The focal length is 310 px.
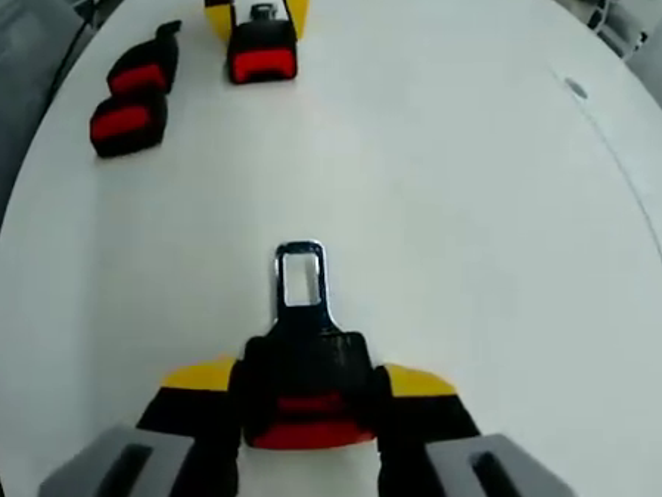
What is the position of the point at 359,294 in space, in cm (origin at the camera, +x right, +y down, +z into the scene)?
(1.3, 2.1, 14.5)

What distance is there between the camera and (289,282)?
0.469 feet

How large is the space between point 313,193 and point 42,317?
0.581 feet

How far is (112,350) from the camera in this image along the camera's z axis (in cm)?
12.0

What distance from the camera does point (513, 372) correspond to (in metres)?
0.133

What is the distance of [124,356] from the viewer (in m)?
0.120

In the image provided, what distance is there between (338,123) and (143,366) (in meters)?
0.179

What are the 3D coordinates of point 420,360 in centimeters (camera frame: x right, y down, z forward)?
(4.2, 5.2, 13.4)

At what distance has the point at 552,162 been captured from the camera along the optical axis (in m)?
0.199

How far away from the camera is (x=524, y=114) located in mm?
221

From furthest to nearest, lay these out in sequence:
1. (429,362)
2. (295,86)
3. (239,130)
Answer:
(295,86), (239,130), (429,362)

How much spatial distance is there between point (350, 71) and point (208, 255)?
0.176 m

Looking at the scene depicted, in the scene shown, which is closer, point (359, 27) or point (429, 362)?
point (429, 362)

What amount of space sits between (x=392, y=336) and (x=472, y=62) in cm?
27.2

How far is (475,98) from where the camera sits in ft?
0.718

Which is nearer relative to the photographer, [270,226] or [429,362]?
[429,362]

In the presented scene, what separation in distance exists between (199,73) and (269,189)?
13.7 cm

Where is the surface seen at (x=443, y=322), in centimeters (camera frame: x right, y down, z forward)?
(5.5, 3.6, 14.2)

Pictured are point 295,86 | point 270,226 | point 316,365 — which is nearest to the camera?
point 316,365

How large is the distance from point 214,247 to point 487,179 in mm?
169

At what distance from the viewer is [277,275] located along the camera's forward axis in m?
0.142

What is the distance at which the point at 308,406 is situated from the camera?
100 millimetres

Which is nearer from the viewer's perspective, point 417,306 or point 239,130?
point 417,306
